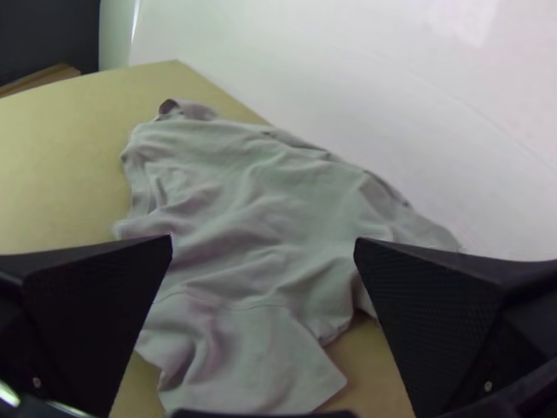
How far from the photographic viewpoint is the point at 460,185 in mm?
372

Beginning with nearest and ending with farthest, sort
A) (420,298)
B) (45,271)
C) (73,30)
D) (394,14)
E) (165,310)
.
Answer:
(45,271), (420,298), (165,310), (394,14), (73,30)

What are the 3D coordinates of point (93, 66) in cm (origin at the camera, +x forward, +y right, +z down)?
(125.8, -104.1, -77.2)

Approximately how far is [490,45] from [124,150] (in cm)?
52.9

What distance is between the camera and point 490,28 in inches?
9.85

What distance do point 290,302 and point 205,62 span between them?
602 mm

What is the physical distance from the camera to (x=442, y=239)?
0.363m

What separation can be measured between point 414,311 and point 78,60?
1751 millimetres

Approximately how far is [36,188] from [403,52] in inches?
21.80

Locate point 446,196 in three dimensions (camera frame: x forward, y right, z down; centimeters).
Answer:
(39.2, 25.4, -1.1)

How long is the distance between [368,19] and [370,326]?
422mm

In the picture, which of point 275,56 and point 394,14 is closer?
point 394,14

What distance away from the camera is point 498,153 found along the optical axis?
12.44 inches

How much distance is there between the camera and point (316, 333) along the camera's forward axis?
0.913 feet

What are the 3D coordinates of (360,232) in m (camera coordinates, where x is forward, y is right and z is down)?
(0.350, 0.100, 0.030)

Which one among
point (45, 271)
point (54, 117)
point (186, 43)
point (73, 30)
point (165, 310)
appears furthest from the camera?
point (73, 30)

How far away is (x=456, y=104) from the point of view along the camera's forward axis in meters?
0.333

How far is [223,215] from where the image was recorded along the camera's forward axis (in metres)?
0.357

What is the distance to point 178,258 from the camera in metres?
0.297

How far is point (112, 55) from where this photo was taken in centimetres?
108.5

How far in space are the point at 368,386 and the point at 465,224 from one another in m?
0.278

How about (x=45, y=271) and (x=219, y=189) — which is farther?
(x=219, y=189)

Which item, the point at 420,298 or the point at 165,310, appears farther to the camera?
the point at 165,310
